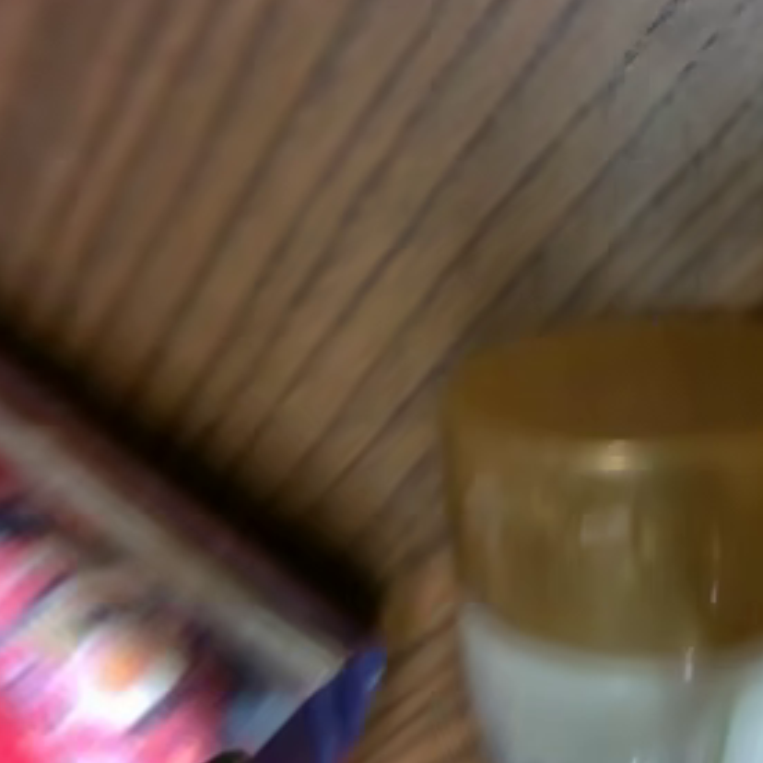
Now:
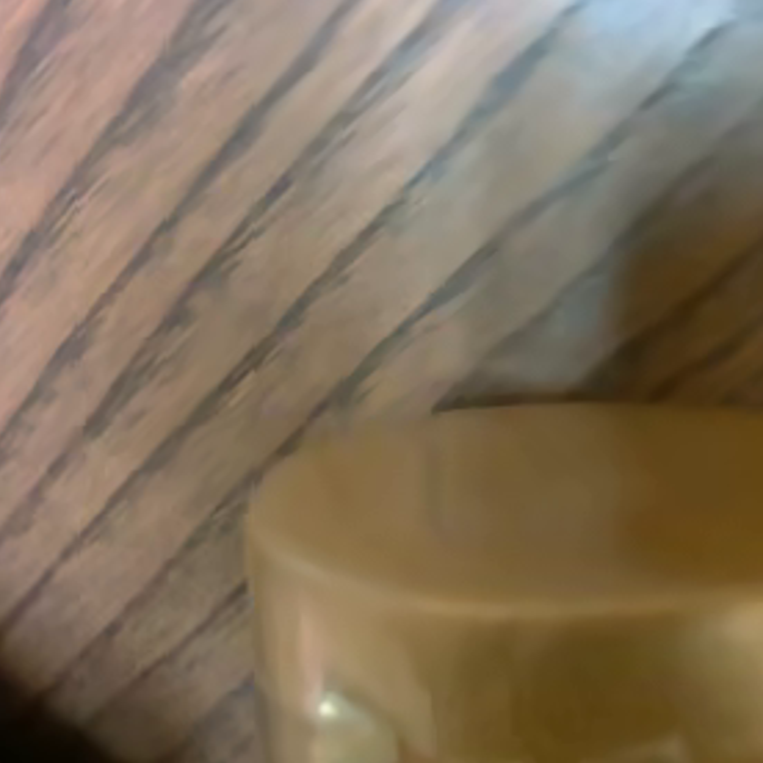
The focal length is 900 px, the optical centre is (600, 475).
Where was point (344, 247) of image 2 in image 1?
[471, 152]
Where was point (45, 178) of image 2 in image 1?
[275, 124]
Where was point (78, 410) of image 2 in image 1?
[298, 283]
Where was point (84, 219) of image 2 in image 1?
[300, 149]
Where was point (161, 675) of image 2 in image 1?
[350, 479]
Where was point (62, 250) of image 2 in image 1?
[286, 172]
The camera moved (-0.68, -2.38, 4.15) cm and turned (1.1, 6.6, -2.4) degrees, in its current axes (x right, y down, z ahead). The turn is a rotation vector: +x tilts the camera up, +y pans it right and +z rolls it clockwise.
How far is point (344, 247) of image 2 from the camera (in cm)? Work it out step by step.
Same point in image 1: (471, 152)
Lens distortion: small
Corrected for the turn = (471, 152) rotated by (-1.1, -6.6, 2.4) degrees = (378, 157)
Disparity in y = 157 - 247 = -90 px
Pixels from centre = 157 - 475 = -318 px
Depth = (focal length * move down - pixels from centre * move ahead) / disparity = (900 * (-2.38) - (-318) * 4.15) / (-90) = (-2142 - (-1319.7)) / (-90) = -822.3 / (-90) = 9.1 cm
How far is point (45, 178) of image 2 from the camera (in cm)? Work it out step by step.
Same point in image 1: (275, 124)
Lens distortion: small
Corrected for the turn = (275, 124) rotated by (-1.1, -6.6, 2.4) degrees = (171, 111)
Disparity in x = 171 - 45 = 126 px
Pixels from centre = 171 - 600 = -429 px
Depth = (focal length * move right - pixels from centre * move ahead) / disparity = (900 * (-0.68) - (-429) * 4.15) / 126 = (-612 - (-1780.35)) / 126 = 1168.35 / 126 = 9.3 cm
